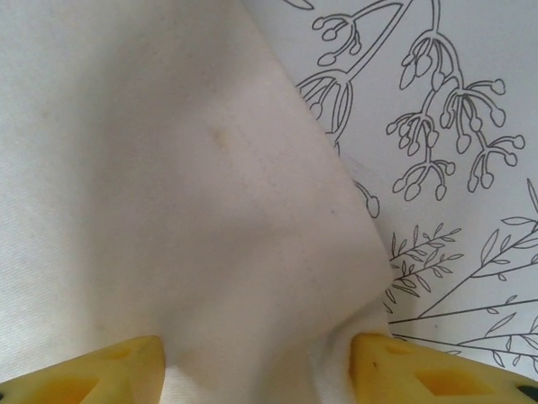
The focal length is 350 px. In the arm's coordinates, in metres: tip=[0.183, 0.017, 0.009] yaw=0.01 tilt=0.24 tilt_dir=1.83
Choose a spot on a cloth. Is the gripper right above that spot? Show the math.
Cloth: pixel (156, 187)
Going straight down, the gripper lands at: (256, 350)
Gap right in the image ≈ -0.024 m
Gap up in the image ≈ 0.044 m
Image right, in the arm's axes = (cos(yaw), sin(yaw)) = (cos(0.01), sin(0.01)) = (1.000, 0.010)
Image up, in the arm's axes = (-sin(yaw), cos(yaw)) = (-0.010, 1.000)
Move = gap right × image right + gap up × image up = -0.024 × (1.000, 0.010) + 0.044 × (-0.010, 1.000) = (-0.024, 0.044) m
Target = tip + move = (0.183, 0.017) + (-0.024, 0.044) = (0.159, 0.061) m
Distance to move = √((-0.024)² + 0.044²) = 0.050 m
Lined up (within 0.02 m)? 0.050 ≥ 0.02, so no
